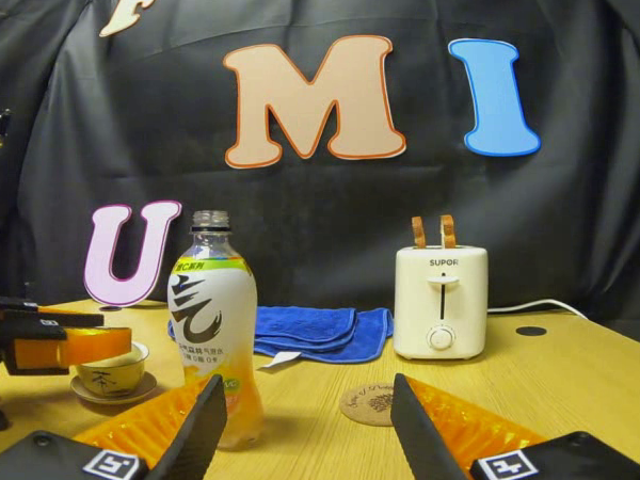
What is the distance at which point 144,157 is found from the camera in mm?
775

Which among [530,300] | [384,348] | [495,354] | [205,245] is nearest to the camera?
[205,245]

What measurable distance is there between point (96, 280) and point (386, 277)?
27.84 inches

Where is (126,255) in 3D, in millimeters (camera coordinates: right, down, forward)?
(-499, 48, 783)

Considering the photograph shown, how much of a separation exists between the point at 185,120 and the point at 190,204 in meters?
0.24

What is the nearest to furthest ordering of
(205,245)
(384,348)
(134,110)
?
(205,245)
(384,348)
(134,110)

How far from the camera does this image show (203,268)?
21.9 cm

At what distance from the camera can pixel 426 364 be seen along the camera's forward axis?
0.42 meters

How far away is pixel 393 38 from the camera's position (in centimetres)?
65.2

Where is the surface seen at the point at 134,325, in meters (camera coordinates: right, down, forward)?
(-0.351, 0.187, 0.565)

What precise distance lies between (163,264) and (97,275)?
0.19m

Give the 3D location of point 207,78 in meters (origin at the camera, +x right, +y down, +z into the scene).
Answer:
(-0.276, -0.450, 0.722)

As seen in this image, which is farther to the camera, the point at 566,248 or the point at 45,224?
the point at 45,224

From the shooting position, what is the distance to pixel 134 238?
78.2cm

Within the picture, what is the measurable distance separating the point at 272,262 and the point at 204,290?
52.5 centimetres

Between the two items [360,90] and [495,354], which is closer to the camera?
[495,354]

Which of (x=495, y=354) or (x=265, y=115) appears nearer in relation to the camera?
(x=495, y=354)

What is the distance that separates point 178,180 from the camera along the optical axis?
2.489ft

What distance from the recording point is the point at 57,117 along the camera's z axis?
80.2 centimetres

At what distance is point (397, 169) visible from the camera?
2.176 ft

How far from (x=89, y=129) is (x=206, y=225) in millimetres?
888

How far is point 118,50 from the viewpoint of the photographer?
2.585ft

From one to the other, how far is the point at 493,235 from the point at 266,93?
593mm
